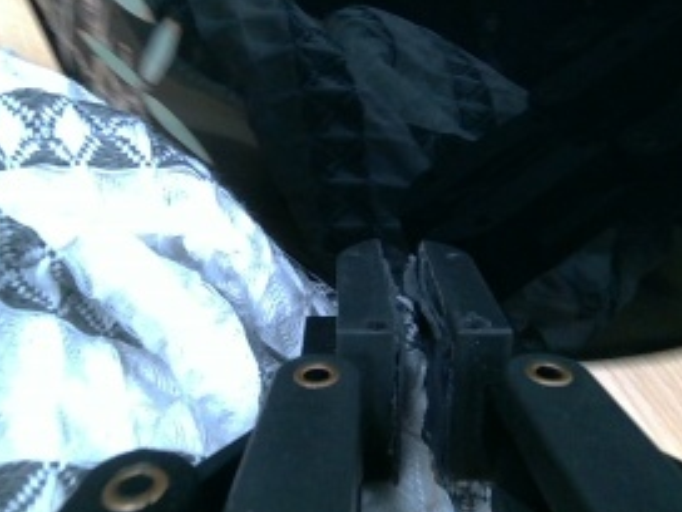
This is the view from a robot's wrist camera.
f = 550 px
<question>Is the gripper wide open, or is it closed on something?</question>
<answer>It is closed on some fabric.</answer>
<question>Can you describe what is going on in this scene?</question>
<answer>A dark gripper is seen from its own wrist camera, with patterned fabric caught between its fingers. More of the fabric lies bunched up on the left, next to a dark, glossy surface that shows a dim reflection. Bits of a light wood-like surface show near the edges.</answer>
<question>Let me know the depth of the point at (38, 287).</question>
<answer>98 millimetres</answer>
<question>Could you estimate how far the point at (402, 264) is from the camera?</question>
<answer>100 millimetres</answer>
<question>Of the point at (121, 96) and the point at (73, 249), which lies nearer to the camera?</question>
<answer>the point at (73, 249)</answer>
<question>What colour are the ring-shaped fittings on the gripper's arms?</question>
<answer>They are a brassy gold colour.</answer>
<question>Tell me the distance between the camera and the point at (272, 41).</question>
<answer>111 millimetres</answer>
